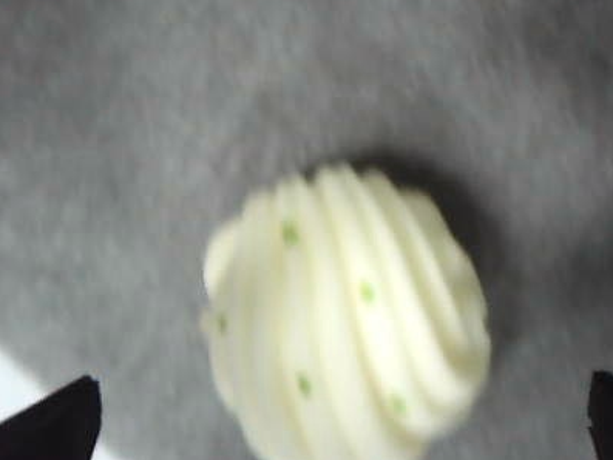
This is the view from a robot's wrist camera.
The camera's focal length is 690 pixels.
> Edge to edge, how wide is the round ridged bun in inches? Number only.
2.1
